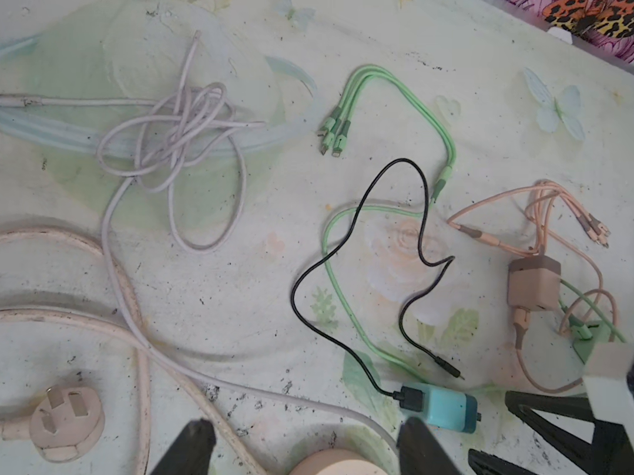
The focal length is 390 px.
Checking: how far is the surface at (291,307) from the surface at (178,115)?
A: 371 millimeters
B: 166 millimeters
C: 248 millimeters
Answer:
B
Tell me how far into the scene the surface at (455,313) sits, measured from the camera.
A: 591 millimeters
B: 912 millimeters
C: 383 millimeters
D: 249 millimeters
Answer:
C
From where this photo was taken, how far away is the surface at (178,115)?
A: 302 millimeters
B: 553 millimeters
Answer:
A
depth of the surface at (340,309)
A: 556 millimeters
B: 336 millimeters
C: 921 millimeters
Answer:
B
